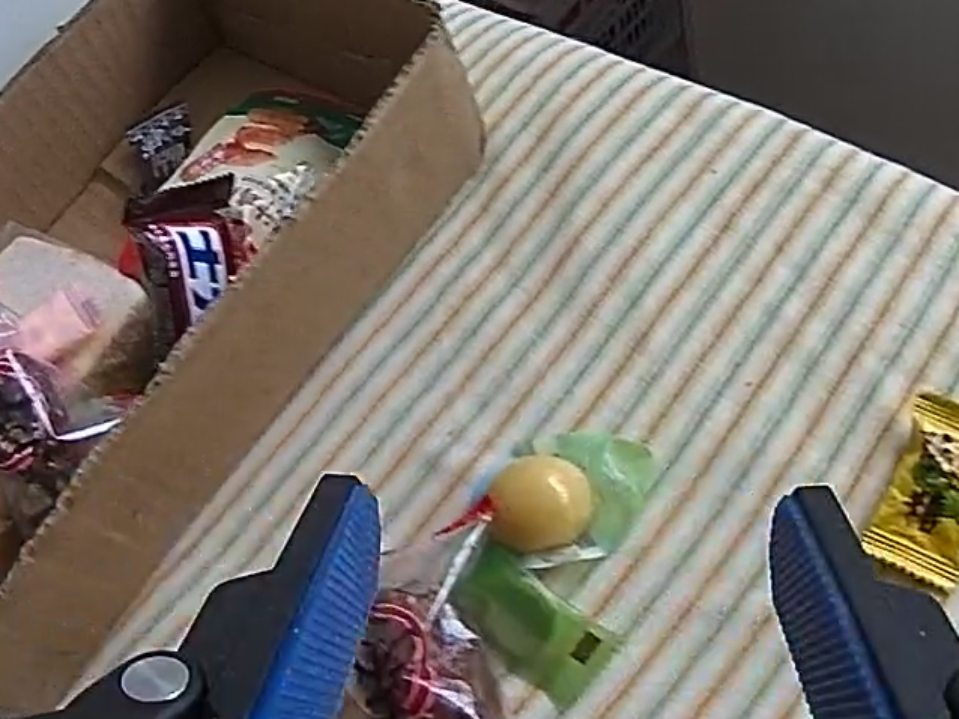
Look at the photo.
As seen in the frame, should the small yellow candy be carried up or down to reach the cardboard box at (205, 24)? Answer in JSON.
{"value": "up"}
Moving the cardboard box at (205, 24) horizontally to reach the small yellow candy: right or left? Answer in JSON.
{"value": "right"}
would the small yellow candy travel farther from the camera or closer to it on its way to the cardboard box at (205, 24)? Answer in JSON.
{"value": "farther"}
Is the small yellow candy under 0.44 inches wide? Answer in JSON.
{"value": false}
